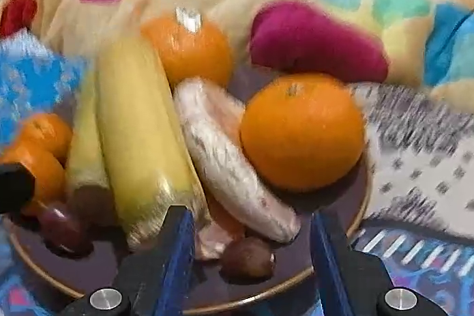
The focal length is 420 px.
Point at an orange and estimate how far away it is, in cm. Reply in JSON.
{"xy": [303, 129], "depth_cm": 19.3}
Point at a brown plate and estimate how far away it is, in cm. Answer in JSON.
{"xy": [73, 277], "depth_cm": 15.8}
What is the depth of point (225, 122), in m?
0.212
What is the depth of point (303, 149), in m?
0.193
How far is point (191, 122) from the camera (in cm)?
18.8
